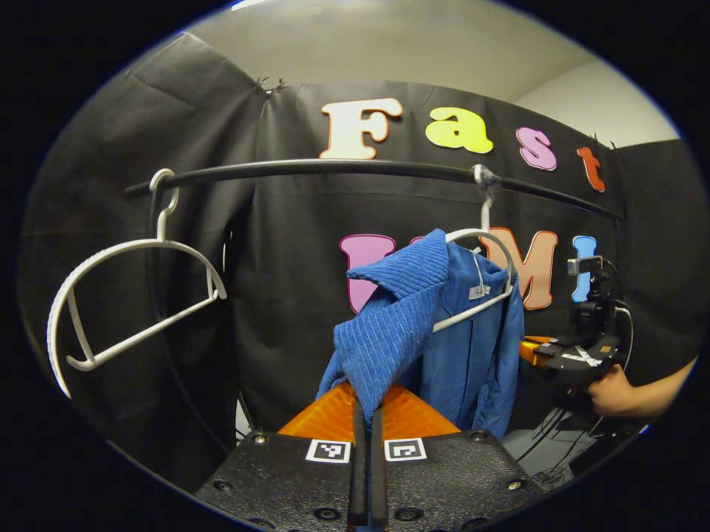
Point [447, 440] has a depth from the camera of six centimetres.
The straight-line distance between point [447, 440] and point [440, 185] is sixty-seven centimetres.
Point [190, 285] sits forty-six centimetres from the camera.
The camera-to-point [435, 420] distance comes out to eight centimetres.
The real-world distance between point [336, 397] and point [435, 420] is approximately five centimetres.
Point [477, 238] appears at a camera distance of fifty-eight centimetres.
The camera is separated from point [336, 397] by eleven centimetres.
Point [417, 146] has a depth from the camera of sixty-one centimetres.
